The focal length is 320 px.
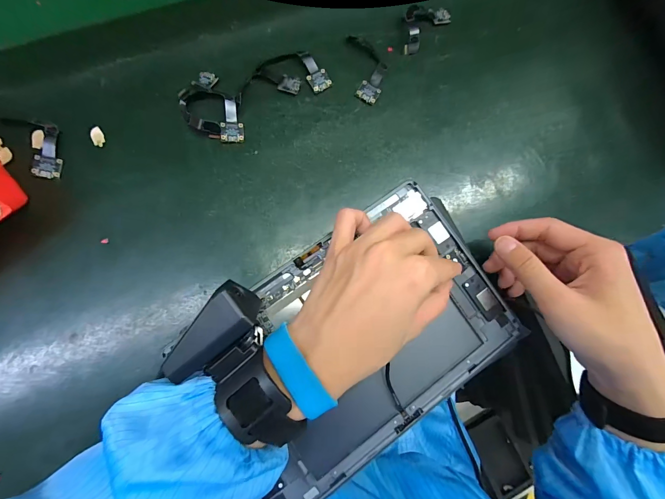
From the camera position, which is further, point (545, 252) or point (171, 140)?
point (171, 140)

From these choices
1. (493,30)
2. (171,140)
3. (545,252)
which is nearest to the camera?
(545,252)

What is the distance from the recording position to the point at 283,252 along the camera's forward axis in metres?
0.290

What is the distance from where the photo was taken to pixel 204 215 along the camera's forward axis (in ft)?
0.957

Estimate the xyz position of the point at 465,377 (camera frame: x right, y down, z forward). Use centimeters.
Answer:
(11.3, 10.9, 26.9)

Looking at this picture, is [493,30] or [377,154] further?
[493,30]

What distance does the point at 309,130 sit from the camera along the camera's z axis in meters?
0.311

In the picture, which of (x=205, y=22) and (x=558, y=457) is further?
(x=205, y=22)

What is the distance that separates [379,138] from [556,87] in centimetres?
21.0

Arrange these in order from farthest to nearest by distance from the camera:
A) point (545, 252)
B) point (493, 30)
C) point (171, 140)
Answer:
point (493, 30) → point (171, 140) → point (545, 252)

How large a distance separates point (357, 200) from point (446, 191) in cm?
9.2

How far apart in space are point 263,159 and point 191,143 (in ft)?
0.225

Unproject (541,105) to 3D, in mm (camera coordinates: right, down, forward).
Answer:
(223, -154, 338)

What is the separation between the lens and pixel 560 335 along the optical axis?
0.238m

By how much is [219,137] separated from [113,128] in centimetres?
9.7

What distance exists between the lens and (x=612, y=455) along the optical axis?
9.29 inches

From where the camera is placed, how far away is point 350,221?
241mm

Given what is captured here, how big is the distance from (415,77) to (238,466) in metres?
0.361

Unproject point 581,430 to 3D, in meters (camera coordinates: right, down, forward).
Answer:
(0.201, 0.146, 0.255)

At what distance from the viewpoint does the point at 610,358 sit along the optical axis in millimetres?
217

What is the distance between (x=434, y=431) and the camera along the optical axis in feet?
1.284

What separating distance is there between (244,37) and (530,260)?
0.331 metres

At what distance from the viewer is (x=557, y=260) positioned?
265 mm
